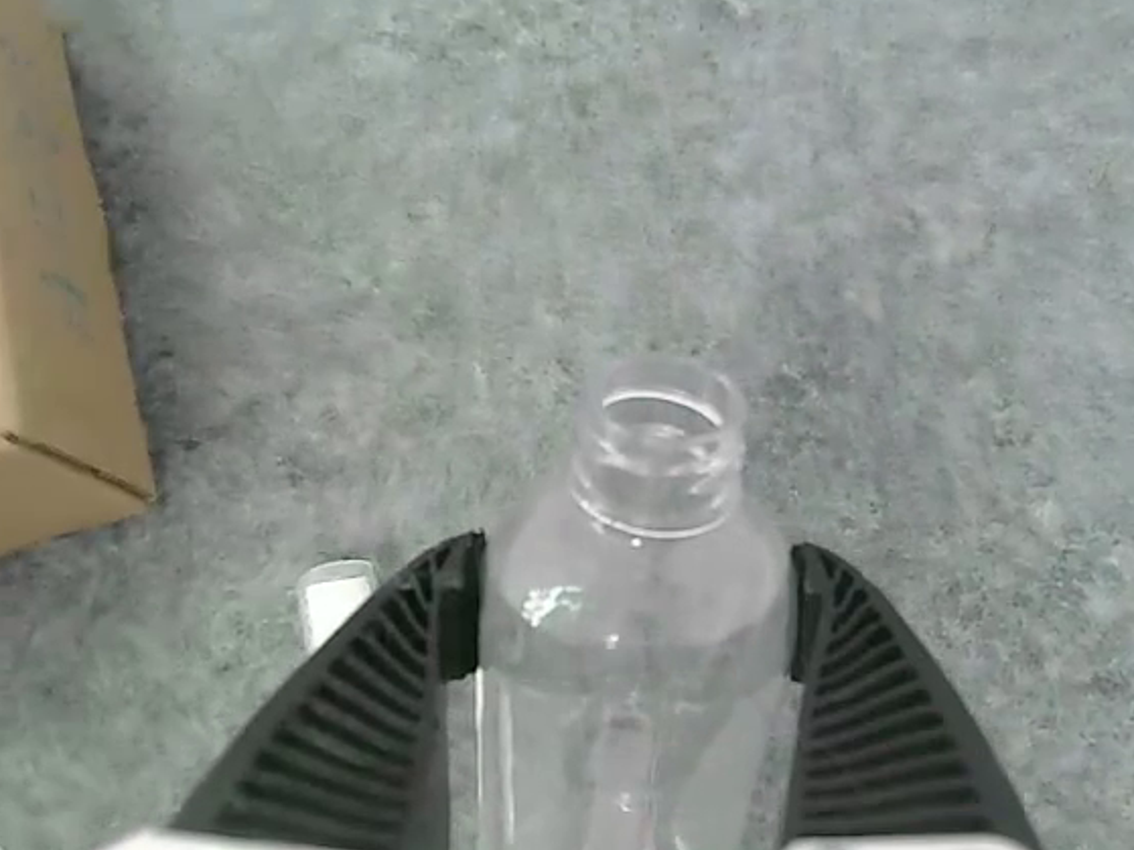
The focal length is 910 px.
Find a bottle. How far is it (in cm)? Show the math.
Position in the image: (638, 603)
Opposite edges: (481, 633), (788, 633)
Apparent size = 788 - 481 = 307 px
Physical size ≈ 4.1 cm
Depth = focal length · physical size / apparent size = 910 · 4.1 / 307 = 12.2 cm
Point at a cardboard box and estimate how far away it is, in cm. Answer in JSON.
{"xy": [69, 467], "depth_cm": 19.6}
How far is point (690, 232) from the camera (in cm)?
26.1
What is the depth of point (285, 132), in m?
0.27
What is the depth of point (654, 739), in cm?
11.9
